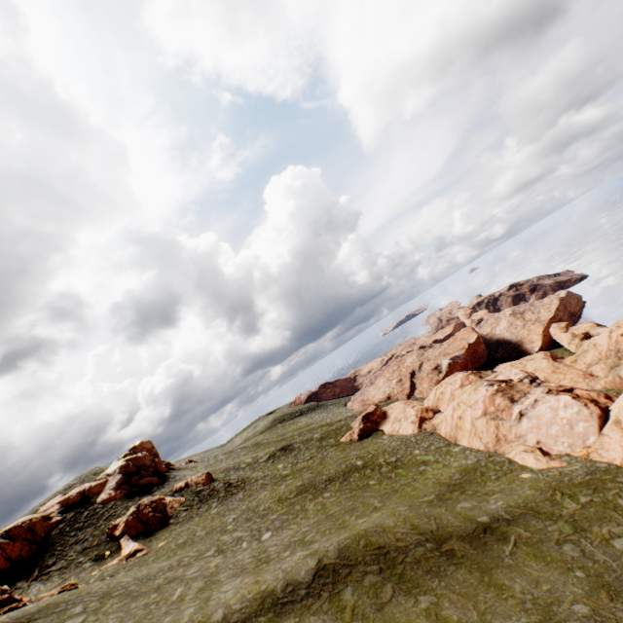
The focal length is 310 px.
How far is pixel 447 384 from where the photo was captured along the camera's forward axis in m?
52.1

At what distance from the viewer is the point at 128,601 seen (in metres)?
19.5

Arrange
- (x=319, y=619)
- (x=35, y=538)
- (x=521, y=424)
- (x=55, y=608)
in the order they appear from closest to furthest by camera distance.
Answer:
(x=319, y=619) < (x=55, y=608) < (x=521, y=424) < (x=35, y=538)

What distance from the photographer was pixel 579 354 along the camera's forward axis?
49125 millimetres

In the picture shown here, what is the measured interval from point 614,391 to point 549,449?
17.4 m

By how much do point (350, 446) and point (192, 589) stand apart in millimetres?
34094

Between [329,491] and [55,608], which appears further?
[329,491]

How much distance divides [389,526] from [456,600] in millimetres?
6176

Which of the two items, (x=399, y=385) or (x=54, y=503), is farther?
(x=399, y=385)

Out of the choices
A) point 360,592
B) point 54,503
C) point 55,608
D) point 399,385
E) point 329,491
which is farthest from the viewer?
point 399,385

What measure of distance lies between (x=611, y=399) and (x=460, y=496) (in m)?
18.2

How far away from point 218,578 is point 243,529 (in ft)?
37.6

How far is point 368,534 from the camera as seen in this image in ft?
63.6

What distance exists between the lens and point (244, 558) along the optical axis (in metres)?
22.5

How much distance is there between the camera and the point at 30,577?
31.9 metres

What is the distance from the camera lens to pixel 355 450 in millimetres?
46094

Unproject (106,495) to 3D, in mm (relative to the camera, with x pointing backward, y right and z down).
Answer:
(-41875, -27546, 24798)

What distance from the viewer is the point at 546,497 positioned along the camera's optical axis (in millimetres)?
20453

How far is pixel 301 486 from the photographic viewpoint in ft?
122

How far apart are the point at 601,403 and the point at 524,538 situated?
19314 millimetres

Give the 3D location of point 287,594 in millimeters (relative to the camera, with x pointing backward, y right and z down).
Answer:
(-15898, -1217, 14433)

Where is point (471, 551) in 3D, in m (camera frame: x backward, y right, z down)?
(-16.88, 8.67, 13.00)

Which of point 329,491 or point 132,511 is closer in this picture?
point 329,491
